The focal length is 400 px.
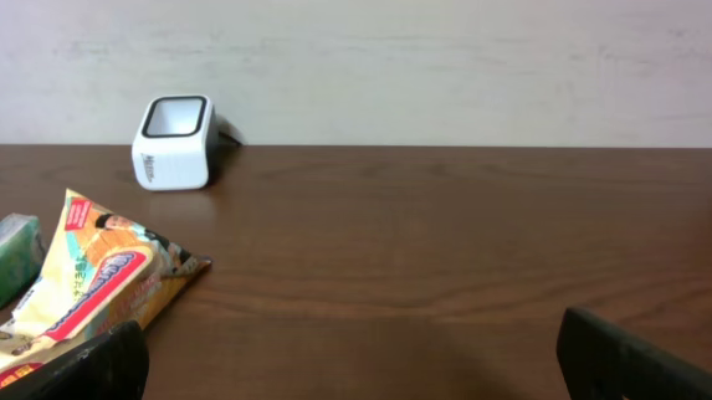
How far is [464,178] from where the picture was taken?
0.528m

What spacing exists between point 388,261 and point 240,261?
5.51 inches

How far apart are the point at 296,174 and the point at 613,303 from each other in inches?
14.67

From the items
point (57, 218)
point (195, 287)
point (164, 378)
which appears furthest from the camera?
point (57, 218)

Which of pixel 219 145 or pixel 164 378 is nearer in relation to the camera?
pixel 164 378

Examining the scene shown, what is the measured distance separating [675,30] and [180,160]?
645 mm

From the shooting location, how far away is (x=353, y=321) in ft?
1.041

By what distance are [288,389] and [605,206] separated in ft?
1.328

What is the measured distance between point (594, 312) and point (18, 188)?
659 mm

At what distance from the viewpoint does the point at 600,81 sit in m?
0.563

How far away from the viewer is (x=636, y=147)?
24.12 inches

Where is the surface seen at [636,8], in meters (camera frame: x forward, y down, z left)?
(0.517, -0.241, -0.353)

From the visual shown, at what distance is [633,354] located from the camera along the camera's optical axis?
7.1 cm

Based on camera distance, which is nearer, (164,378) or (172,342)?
(164,378)

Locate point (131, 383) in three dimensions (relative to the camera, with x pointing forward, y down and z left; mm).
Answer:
(83, 39, 48)

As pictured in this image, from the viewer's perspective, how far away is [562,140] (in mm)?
610

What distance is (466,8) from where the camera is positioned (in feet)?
1.695

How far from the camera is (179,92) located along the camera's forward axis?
576 mm

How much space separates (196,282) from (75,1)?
1.417 feet

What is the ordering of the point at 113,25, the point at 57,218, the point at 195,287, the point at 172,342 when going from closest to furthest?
the point at 172,342 → the point at 195,287 → the point at 57,218 → the point at 113,25

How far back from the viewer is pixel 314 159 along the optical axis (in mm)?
573

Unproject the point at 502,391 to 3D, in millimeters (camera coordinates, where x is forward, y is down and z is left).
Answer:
(265, 127, -96)

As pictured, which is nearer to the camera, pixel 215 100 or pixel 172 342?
pixel 172 342
